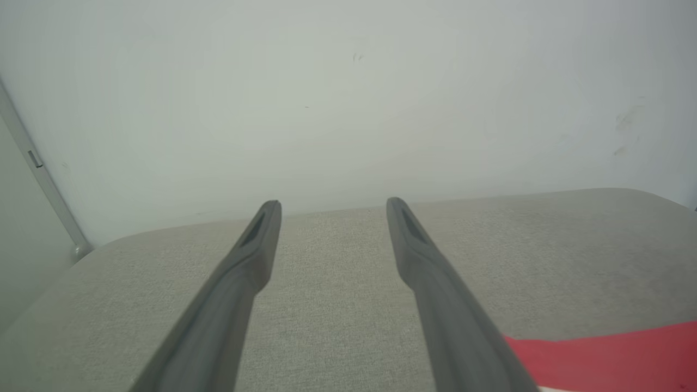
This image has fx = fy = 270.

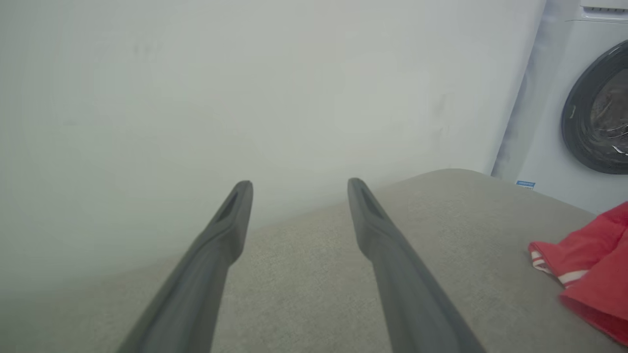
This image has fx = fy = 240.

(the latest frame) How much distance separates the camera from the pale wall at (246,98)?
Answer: 16.8 in from the camera.
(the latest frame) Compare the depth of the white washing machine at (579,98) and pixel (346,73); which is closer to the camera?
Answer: Pixel (346,73) is nearer the lens.
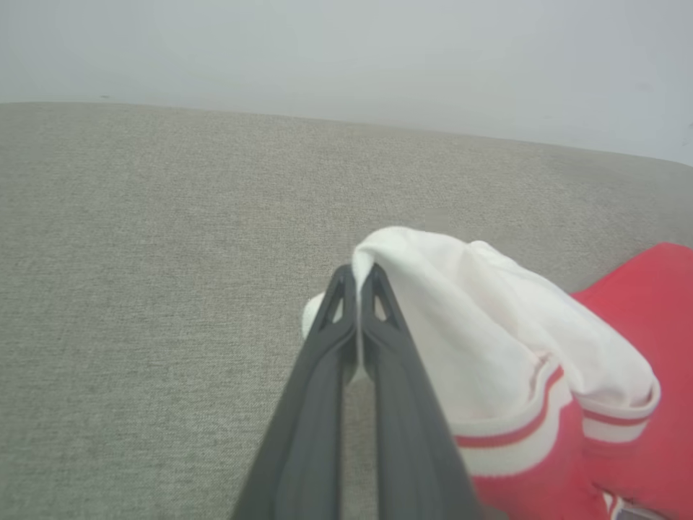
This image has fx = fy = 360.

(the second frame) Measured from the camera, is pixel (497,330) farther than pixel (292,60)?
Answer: no
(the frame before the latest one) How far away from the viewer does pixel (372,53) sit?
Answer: Around 21.0 in.
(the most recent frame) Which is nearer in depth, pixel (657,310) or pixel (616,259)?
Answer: That would be pixel (657,310).
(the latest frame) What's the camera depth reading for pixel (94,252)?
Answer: The camera is 9.5 in from pixel (94,252).
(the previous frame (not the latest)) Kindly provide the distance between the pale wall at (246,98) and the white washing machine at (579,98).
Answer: Estimated: 38.0 in.
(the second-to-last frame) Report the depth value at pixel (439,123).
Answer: It's roughly 28.9 in from the lens.
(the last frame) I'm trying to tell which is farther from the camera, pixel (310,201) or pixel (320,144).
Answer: Pixel (320,144), I'd say.
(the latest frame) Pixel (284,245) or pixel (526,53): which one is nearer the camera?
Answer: Pixel (284,245).
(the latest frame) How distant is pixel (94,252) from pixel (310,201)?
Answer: The distance is about 6.0 in.
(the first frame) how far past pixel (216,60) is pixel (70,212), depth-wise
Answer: 3.9 in, approximately.
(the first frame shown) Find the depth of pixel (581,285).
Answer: About 11.7 in.
